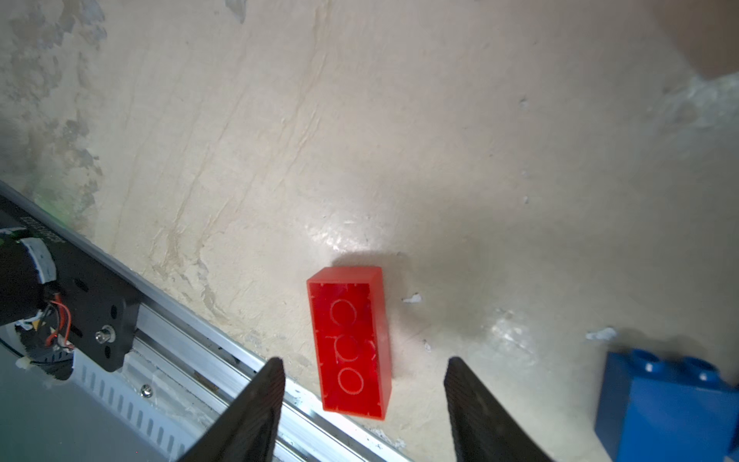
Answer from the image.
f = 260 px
[request] Advance the TCP 4.2 inches along its approach direction: would it remain short of the rail near (191, 339)? Return JSON.
[reply] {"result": false}
[request] Is the upturned red brick near (350, 320) less than 0.67 inches from where the fingers end? Return JSON.
[reply] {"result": false}
[request] Should the TCP slide left or right to align with the rail near (191, 339)? Return JSON.
[reply] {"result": "left"}
